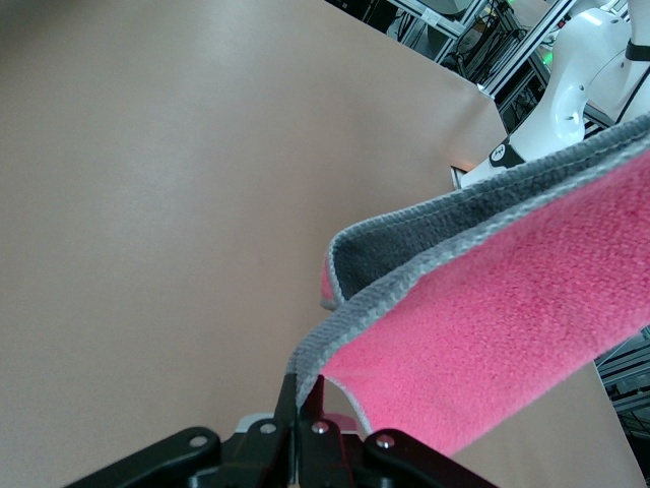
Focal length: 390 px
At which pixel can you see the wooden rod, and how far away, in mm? not in view
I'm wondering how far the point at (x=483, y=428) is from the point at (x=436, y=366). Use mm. 38
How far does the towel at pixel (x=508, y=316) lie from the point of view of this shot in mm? 177
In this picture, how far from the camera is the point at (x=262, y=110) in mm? 744
